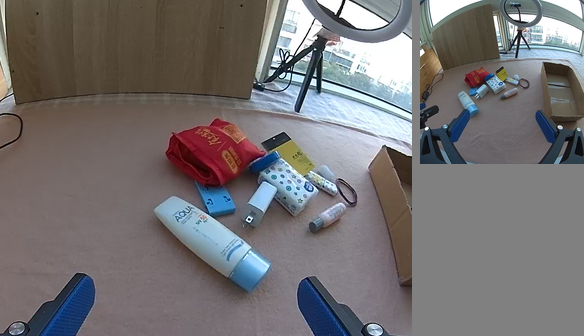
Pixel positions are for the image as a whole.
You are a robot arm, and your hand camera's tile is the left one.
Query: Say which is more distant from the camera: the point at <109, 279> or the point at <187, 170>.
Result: The point at <187, 170>
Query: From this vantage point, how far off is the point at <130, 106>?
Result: 18.0 in
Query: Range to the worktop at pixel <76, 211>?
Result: 11.0 in
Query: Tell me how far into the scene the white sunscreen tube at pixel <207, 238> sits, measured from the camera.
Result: 9.9 in
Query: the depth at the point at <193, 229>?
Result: 10.1 in
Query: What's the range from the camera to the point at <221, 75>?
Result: 19.5 in
